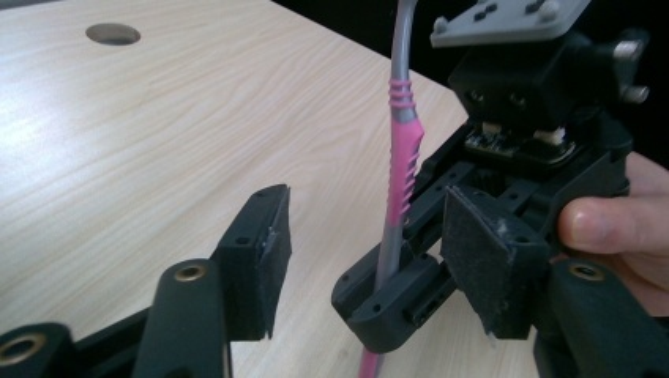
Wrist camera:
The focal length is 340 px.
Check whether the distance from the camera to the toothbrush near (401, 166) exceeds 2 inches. Yes.
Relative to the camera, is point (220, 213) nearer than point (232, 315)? No.
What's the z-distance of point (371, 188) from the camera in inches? 12 inches.
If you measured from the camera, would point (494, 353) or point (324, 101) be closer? Point (494, 353).
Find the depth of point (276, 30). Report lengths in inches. 18 inches.
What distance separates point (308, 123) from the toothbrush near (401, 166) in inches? 9 inches.
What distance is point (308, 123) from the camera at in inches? 13 inches.
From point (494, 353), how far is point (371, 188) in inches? 6 inches.
